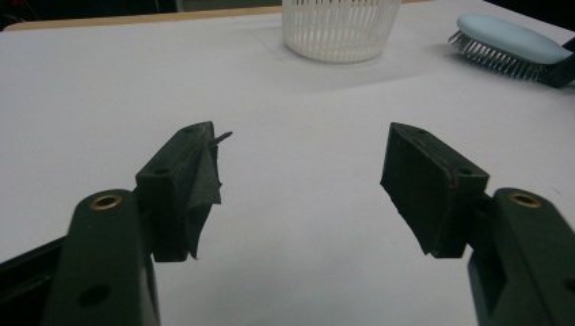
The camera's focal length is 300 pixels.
How far does the camera sit from the surface at [270, 198], in inches? No need to be exact. Return JSON.
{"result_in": 7}

Say which is nearer to the lens: the surface at [449, 253] or the surface at [425, 272]. Return JSON.
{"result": "surface at [449, 253]"}

what is distance of the surface at [384, 18] to the camera
(in inches) No need to be exact. Return JSON.
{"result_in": 12}

From this vantage point, how far off is the surface at [552, 162], in inches? No need to be exact. Return JSON.
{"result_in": 9}

Tell me the distance from the viewpoint to the surface at [267, 87]. (in inches) No need to be exact. Return JSON.
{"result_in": 11}

Does the gap between the lens and the surface at [509, 254] exceed 4 in? Return JSON.
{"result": false}

